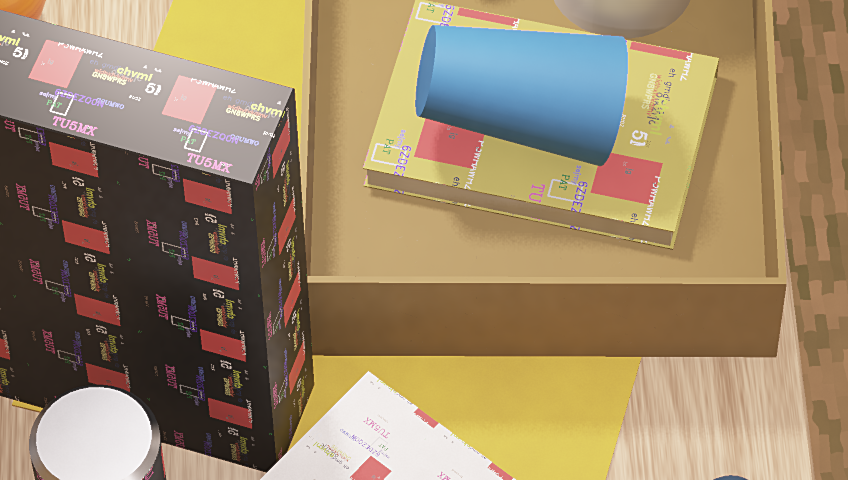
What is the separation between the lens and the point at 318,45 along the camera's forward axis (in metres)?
2.131

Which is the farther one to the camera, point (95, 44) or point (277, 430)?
point (277, 430)

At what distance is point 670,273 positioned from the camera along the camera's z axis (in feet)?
6.706

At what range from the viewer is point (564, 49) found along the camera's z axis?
6.603ft

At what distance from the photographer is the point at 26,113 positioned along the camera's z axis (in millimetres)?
1768

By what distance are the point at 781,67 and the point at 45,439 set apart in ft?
3.862

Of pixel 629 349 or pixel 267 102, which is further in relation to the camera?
pixel 629 349

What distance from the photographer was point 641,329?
1.994m

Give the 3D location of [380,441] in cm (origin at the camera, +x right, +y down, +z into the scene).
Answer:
(-2.3, 10.6, 195.0)

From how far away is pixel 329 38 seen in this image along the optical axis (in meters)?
2.133

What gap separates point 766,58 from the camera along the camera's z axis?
2.042 meters

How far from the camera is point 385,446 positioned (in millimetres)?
1948

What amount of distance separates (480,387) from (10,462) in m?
0.257

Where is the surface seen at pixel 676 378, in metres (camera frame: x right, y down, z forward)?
(0.138, 0.075, 2.013)

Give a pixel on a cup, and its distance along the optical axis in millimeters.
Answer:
(526, 87), 2002 millimeters

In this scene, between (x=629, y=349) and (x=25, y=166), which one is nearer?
(x=25, y=166)

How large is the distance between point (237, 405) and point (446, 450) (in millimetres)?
113

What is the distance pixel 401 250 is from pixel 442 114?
8.8 cm
